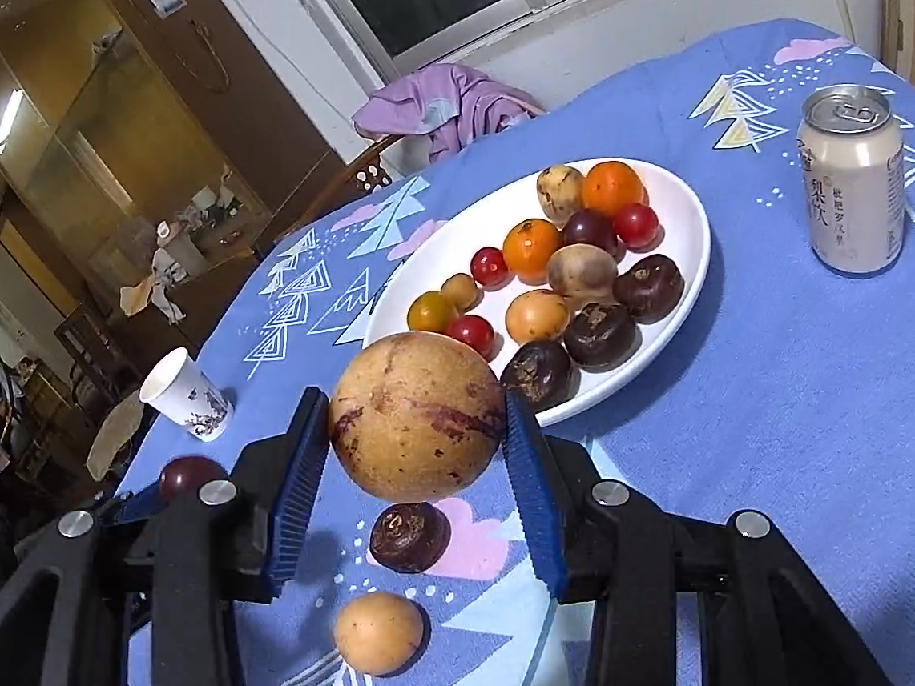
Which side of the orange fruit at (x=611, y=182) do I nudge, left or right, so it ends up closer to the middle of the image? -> Right.
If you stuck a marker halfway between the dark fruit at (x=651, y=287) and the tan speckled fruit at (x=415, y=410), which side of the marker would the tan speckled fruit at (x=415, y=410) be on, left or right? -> Left.
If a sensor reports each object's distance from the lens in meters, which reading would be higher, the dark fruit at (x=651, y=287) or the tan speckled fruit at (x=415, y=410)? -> The dark fruit.
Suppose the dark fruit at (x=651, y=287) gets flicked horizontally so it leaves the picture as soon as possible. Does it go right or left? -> Right.
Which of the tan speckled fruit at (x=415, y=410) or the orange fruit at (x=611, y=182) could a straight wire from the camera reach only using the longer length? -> The orange fruit.
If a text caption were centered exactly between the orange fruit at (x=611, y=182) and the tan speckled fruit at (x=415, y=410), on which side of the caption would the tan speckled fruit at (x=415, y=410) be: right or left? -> Left.
